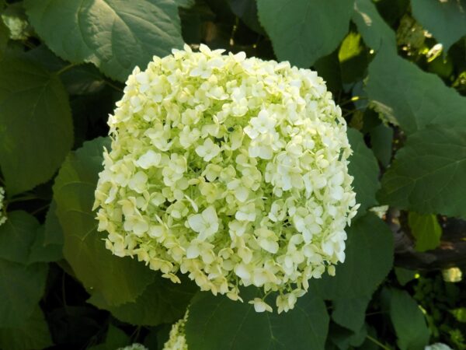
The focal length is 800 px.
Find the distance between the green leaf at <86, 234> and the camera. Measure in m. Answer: 0.530 meters.
